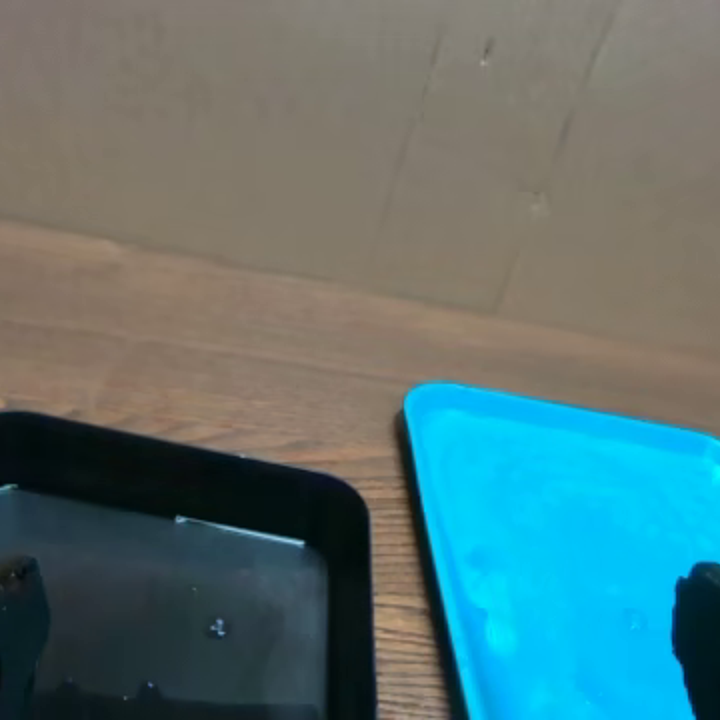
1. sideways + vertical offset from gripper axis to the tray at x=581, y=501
15 centimeters right and 20 centimeters down
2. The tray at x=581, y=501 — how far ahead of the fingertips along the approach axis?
28 centimeters
